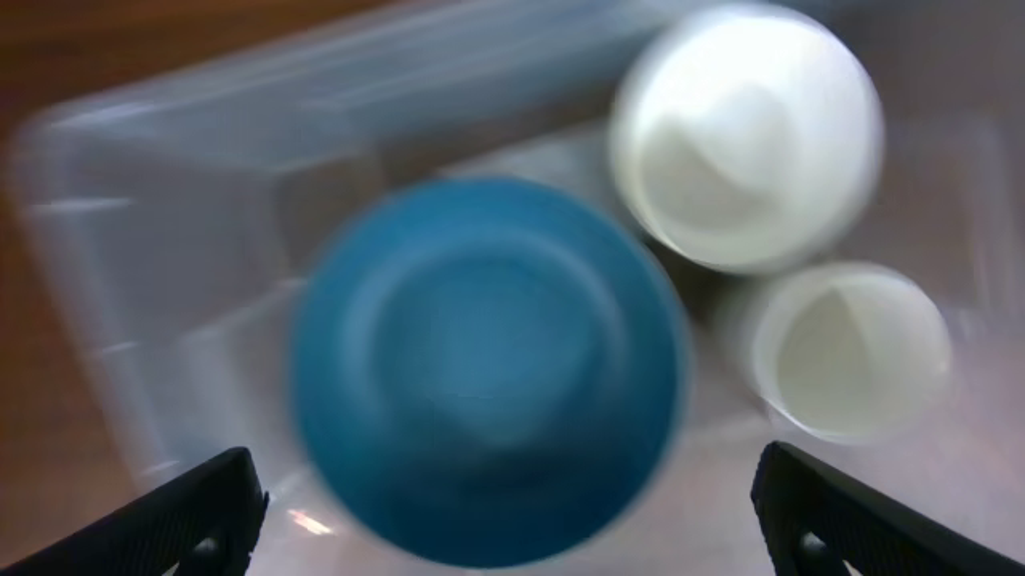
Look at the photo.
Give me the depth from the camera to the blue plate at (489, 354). 30.9 centimeters.
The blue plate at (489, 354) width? About 20.2 centimeters.
